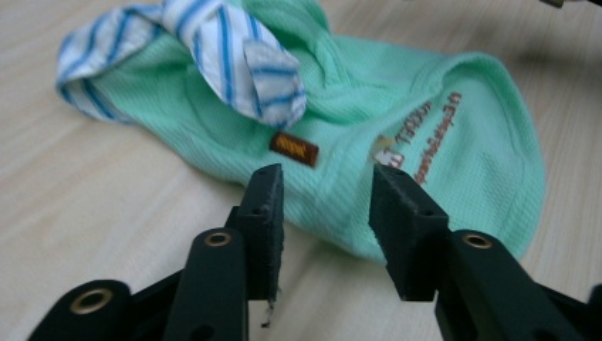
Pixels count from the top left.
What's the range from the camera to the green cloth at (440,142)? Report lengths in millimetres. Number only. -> 175
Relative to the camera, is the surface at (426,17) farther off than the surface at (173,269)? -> Yep.
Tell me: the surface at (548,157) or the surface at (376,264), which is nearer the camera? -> surface at (376,264)
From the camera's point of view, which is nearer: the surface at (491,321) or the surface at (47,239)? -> surface at (491,321)
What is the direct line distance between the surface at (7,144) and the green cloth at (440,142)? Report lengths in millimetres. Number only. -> 228
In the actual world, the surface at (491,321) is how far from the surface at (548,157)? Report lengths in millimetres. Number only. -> 199
